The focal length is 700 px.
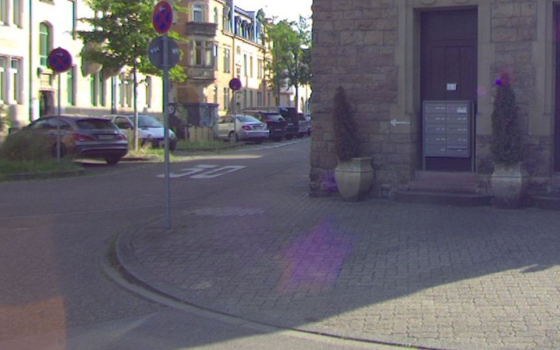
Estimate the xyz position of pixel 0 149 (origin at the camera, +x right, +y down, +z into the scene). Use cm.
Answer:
(-697, -67, 1964)

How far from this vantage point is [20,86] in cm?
3786

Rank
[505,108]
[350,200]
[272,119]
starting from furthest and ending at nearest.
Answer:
[272,119], [350,200], [505,108]

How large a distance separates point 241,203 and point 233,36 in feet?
206

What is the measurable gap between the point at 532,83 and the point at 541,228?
2.74 metres

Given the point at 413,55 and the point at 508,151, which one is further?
the point at 413,55

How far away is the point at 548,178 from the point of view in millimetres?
10119

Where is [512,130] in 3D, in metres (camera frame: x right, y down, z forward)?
(3.39, -0.62, 9.86)

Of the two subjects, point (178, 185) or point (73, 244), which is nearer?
point (73, 244)

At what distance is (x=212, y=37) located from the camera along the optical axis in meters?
64.2

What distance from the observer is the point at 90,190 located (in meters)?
15.4

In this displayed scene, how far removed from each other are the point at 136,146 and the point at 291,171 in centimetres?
867

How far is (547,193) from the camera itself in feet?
33.3

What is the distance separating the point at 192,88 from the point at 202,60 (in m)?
2.50

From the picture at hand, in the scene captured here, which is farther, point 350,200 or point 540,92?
point 350,200

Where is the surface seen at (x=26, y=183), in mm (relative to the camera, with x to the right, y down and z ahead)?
(-5351, 129, 16598)

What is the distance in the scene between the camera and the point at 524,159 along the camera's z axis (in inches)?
391

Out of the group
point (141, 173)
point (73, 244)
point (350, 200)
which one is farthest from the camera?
point (141, 173)

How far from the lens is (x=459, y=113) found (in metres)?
11.0

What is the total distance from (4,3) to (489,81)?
103 ft

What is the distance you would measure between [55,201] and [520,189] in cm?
810

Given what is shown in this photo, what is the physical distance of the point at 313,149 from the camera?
39.6ft

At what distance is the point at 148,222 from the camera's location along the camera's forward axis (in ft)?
32.8
